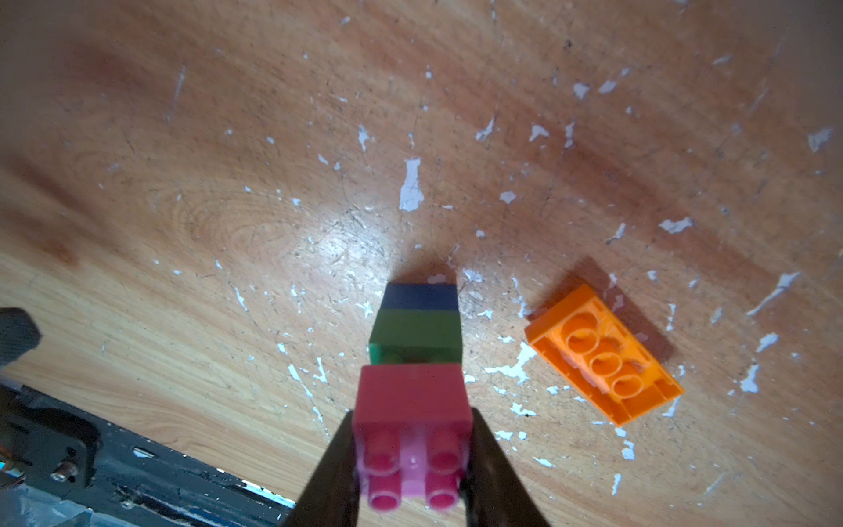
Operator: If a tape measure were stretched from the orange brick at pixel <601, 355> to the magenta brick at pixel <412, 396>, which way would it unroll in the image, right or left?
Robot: Left.
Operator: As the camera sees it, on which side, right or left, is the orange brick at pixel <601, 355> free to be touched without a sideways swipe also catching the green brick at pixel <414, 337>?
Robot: Right.
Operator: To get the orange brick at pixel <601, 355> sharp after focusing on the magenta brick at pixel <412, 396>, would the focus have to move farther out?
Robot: Yes.
